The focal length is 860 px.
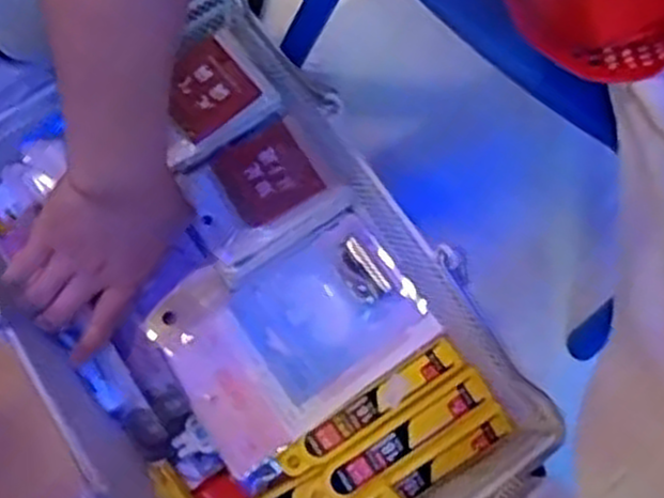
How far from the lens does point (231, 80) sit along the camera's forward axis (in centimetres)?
56.5

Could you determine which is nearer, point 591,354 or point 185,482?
point 185,482

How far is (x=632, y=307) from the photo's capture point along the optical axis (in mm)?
362

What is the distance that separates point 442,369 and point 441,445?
4.6 centimetres

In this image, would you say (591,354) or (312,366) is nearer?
(312,366)

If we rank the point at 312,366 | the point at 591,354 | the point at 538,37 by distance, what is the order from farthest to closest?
1. the point at 591,354
2. the point at 312,366
3. the point at 538,37

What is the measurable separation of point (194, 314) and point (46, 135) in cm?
15.4

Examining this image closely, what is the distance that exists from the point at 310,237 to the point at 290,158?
5.4cm

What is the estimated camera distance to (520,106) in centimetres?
74.8

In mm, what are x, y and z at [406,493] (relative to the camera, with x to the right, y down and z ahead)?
(44, 147, 550)

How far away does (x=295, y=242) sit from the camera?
569mm

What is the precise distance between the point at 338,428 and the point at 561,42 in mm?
277

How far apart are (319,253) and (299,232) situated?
0.067ft

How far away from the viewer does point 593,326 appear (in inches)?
27.53

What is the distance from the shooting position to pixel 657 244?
36.7 cm

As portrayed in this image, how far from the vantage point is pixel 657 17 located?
370 millimetres

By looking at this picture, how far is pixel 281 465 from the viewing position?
55.0 centimetres

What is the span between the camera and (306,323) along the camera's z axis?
0.563 metres

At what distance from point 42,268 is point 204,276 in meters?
0.107

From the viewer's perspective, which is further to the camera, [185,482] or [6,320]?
[185,482]

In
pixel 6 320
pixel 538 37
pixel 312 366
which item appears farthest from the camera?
pixel 312 366

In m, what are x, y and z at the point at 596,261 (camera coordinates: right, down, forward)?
(0.210, 0.008, 0.712)

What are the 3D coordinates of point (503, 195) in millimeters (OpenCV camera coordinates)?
(141, -46, 724)
